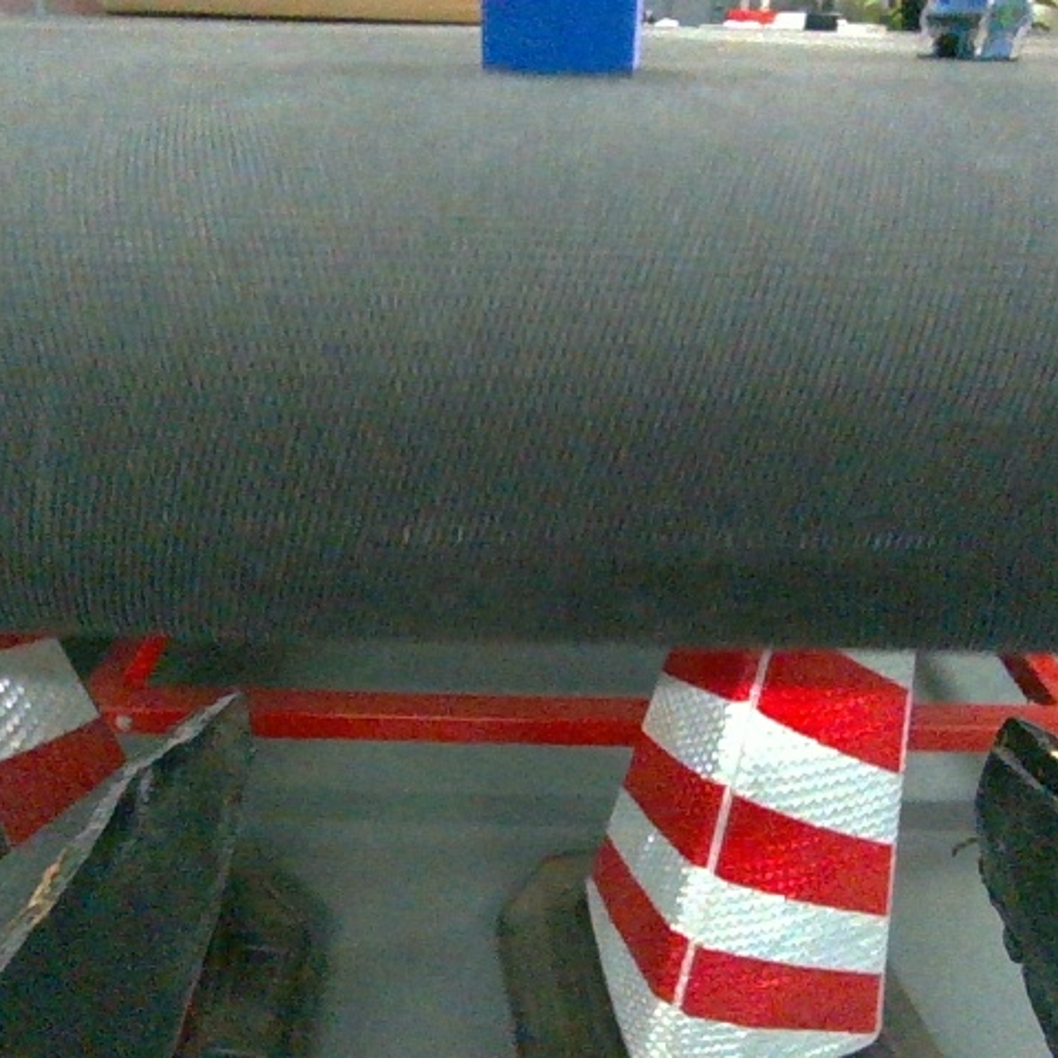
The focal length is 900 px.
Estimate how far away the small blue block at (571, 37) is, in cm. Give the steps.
Real size ≈ 4.3 cm
Edge pixels: (483, 37), (638, 37)
Size in pixels = 638 − 483 = 155 px
Depth = focal length × real size / size in pixels = 900 × 4.3 / 155 = 25.0 cm
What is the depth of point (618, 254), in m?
0.14
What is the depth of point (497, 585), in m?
0.14
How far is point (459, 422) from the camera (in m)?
0.13
